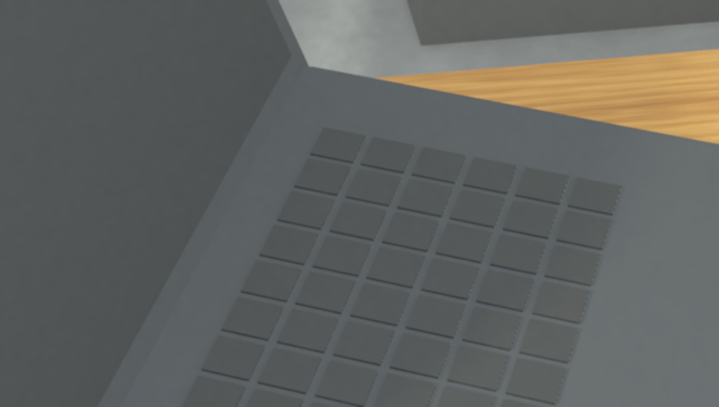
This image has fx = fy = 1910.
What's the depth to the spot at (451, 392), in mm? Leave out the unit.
601
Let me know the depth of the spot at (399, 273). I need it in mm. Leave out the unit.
642
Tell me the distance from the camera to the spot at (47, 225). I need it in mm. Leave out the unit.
571
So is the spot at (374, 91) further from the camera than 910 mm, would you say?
no
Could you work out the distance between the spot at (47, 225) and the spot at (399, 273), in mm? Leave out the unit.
130
